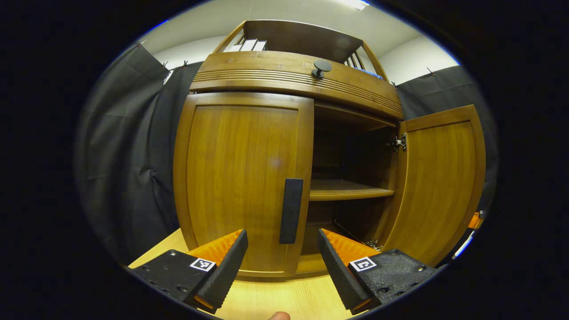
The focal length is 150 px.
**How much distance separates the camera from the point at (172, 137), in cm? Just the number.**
64.1

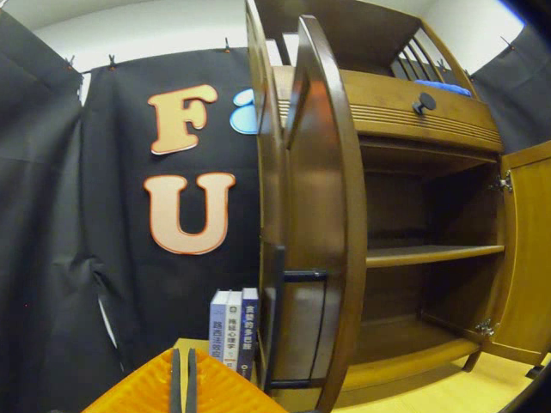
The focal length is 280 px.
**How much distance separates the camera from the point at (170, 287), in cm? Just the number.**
32.5

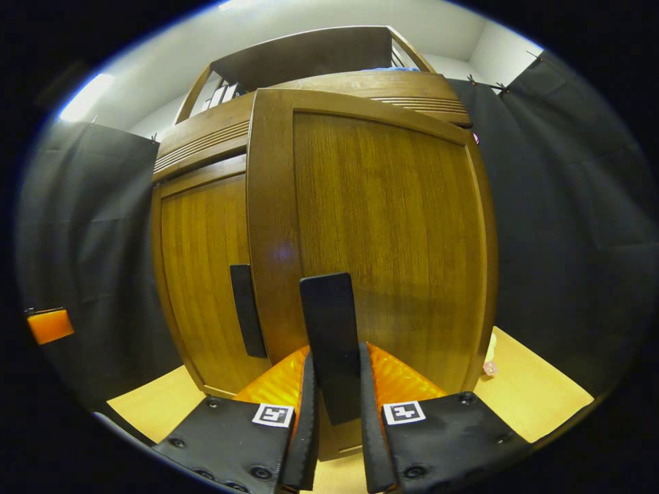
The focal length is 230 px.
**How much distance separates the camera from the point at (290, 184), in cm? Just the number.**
12.4

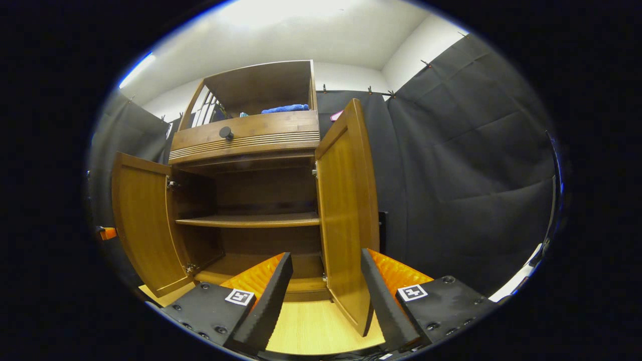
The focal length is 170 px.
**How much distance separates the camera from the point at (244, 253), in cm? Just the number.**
70.2

